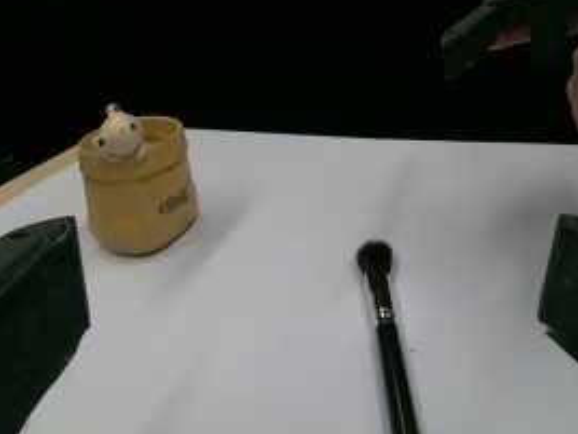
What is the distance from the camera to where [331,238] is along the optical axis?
13.43 inches

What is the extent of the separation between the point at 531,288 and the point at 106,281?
0.273 m

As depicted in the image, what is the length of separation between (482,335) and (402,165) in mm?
217

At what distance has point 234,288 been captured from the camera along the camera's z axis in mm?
301

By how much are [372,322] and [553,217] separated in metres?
0.173

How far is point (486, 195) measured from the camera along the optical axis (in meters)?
0.375

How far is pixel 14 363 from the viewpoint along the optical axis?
69 mm

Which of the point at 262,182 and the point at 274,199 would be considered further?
the point at 262,182

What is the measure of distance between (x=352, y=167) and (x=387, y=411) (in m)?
0.264

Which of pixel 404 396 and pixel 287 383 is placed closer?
pixel 404 396

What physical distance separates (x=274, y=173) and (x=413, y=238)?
159 millimetres

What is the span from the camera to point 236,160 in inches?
18.69

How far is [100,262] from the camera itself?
340 millimetres

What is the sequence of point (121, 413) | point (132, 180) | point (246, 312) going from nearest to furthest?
point (121, 413) → point (246, 312) → point (132, 180)

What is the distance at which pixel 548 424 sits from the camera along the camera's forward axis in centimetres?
20.3

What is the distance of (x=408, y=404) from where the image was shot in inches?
8.07

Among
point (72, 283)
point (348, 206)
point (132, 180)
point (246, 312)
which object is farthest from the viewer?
point (348, 206)

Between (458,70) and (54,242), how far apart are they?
24.3cm

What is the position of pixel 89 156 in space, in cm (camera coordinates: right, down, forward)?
(-13.2, -4.0, 30.8)

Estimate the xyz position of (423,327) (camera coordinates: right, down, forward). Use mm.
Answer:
(74, 61, 258)

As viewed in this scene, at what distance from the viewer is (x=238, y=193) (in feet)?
1.363

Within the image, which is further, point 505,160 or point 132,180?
point 505,160

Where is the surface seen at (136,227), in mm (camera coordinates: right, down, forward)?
(-106, 8, 325)
